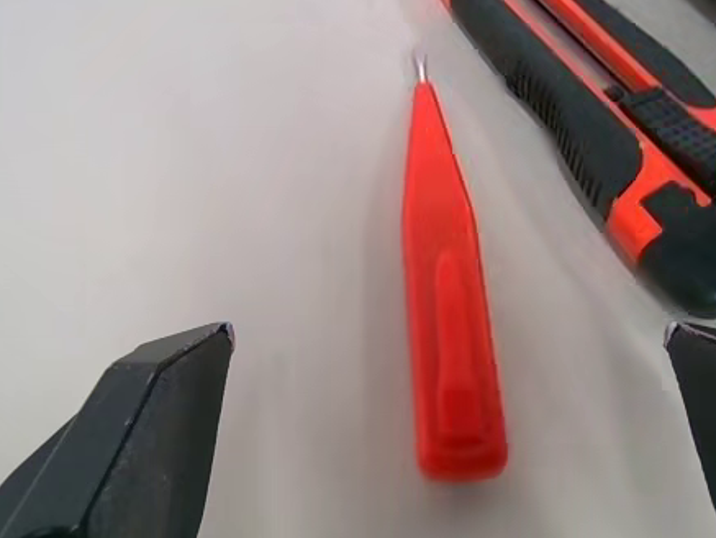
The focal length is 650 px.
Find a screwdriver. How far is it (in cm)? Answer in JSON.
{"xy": [459, 425], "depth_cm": 11.5}
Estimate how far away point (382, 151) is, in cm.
15.5
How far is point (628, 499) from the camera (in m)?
0.115
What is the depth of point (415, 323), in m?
0.126
